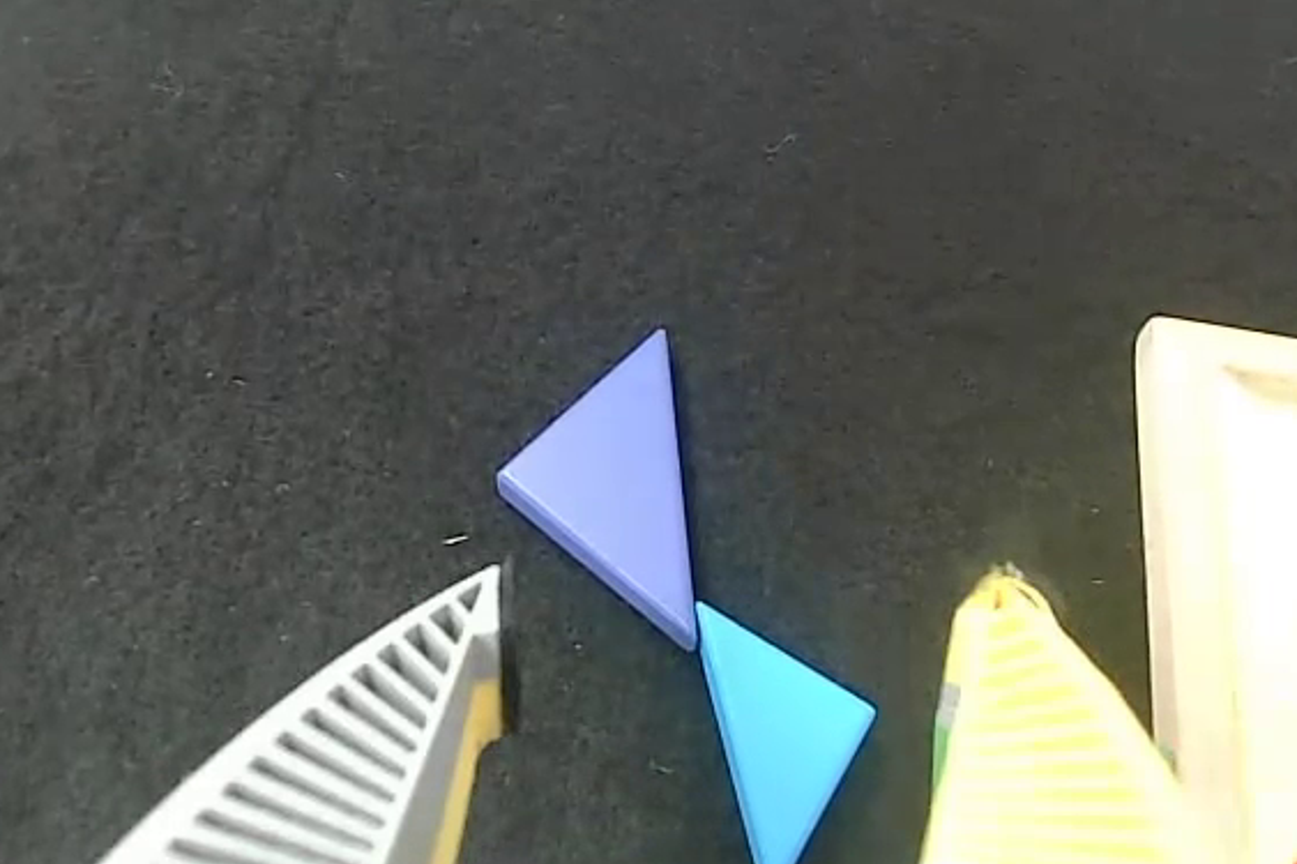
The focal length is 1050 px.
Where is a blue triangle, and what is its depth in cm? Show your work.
Position in the image: (782, 731)
Endpoints: (724, 754), (873, 715)
Size in pixels = √((873 − 724)² + (754 − 715)²) = 154 px
Real size ≈ 2.5 cm
Depth = focal length × real size ÷ size in pixels = 1050 × 2.5 ÷ 154 = 17.0 cm
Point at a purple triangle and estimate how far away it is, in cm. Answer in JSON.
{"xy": [613, 484], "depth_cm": 19.6}
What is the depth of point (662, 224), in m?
0.236
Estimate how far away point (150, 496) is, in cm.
20.3
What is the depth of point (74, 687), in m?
0.185
